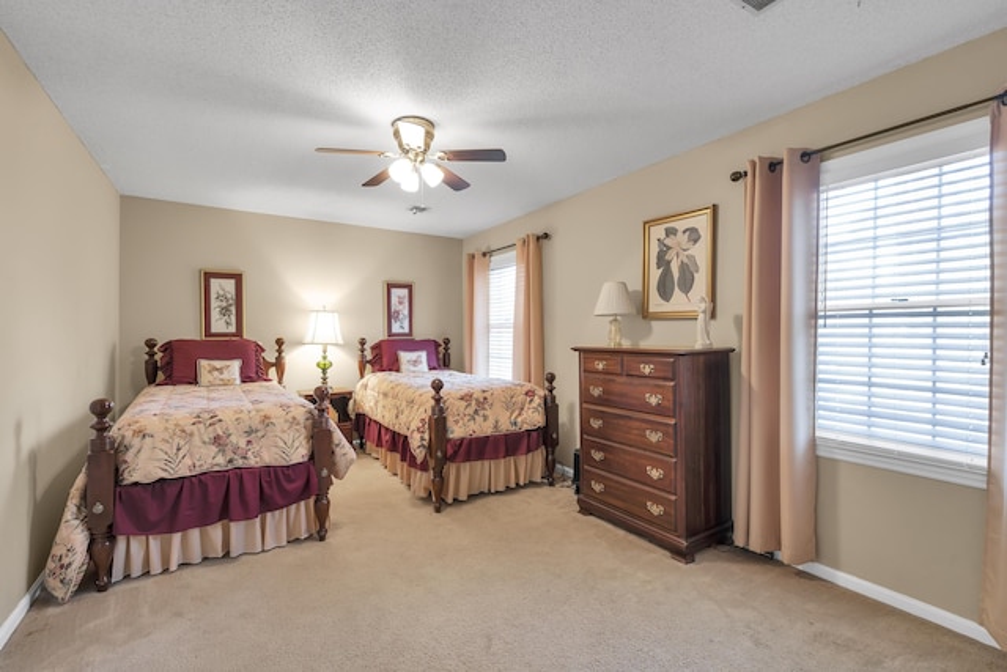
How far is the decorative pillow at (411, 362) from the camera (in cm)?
525.0
